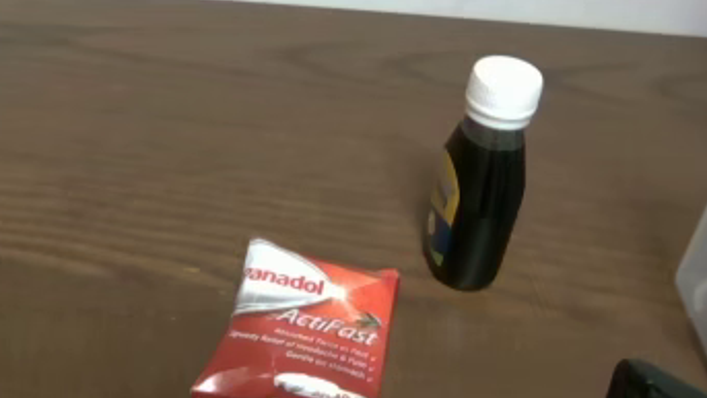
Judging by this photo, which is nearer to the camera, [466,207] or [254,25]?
[466,207]

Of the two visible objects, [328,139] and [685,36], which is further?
[685,36]

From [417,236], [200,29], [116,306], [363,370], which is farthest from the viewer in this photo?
[200,29]

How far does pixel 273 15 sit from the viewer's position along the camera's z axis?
0.57 m

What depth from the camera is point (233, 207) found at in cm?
37.1

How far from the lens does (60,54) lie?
1.588 ft

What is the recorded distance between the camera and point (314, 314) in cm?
26.7

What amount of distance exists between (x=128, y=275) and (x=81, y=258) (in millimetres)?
28

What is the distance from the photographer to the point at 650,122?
0.49 meters

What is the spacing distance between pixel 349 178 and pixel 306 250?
0.07 metres

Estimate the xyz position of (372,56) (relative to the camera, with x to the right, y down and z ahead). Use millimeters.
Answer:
(13, -112, 526)

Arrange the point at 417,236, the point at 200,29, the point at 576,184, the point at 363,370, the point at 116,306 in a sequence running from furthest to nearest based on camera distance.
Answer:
1. the point at 200,29
2. the point at 576,184
3. the point at 417,236
4. the point at 116,306
5. the point at 363,370

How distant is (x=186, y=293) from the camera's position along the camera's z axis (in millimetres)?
319

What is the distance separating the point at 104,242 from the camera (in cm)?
33.8

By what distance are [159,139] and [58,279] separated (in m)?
0.13

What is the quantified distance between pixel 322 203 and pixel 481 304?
0.339 feet

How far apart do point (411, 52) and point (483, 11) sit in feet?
0.30

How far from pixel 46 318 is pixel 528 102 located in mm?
232

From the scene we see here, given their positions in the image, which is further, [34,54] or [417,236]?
[34,54]

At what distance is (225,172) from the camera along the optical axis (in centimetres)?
39.5

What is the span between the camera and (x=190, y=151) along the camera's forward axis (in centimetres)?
40.6

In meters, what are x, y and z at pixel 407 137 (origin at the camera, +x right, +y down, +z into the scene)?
(0.033, -0.041, 0.443)

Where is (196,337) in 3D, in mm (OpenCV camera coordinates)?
(-71, 62, 300)
